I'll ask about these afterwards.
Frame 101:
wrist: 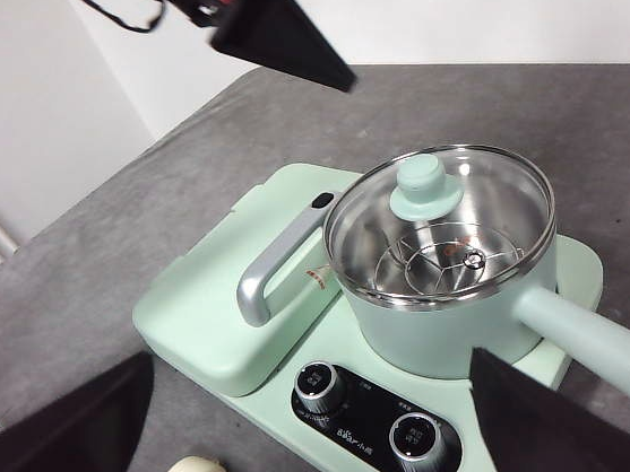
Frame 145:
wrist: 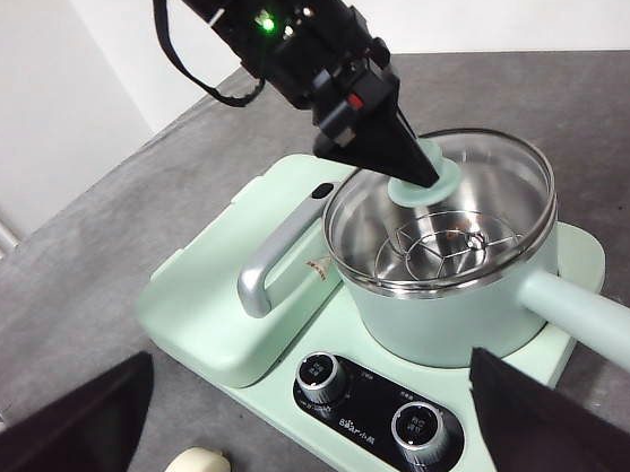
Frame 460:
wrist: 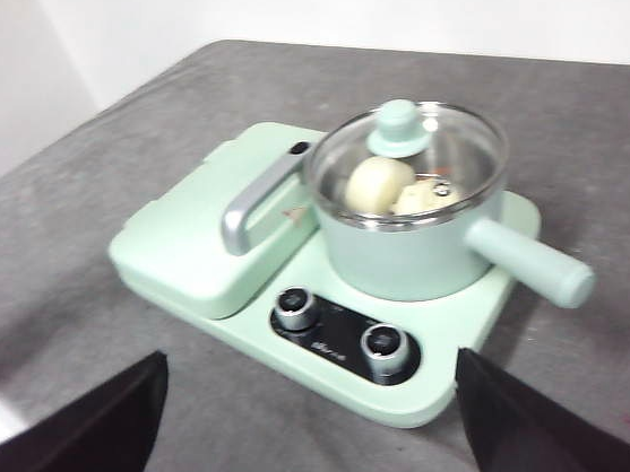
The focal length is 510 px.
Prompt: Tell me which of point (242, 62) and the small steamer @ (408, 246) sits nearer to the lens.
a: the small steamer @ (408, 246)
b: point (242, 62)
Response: a

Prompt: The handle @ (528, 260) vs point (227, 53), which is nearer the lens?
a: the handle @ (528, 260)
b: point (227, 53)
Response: a

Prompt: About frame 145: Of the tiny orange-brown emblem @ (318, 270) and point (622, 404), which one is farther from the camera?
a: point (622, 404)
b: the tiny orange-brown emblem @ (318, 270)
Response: b

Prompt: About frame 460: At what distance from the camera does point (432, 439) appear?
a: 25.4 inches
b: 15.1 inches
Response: b

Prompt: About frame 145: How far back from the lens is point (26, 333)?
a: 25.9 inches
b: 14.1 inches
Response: a

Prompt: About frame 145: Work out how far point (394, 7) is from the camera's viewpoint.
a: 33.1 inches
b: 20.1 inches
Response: a

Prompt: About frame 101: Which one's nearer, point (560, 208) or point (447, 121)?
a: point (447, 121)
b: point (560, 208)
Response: b

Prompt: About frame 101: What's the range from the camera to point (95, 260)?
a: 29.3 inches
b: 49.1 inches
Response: a

